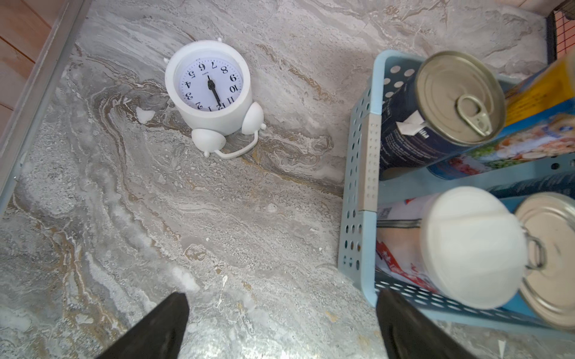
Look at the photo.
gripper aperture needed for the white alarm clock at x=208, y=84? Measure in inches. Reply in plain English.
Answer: Measured across, the white alarm clock at x=208, y=84 comes to 3.1 in.
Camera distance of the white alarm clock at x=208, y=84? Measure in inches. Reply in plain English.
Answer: From the look of it, the white alarm clock at x=208, y=84 is 8.5 in from the camera.
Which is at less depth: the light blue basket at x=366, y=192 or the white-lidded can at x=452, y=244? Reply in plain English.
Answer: Between the light blue basket at x=366, y=192 and the white-lidded can at x=452, y=244, the one closer to the camera is the white-lidded can.
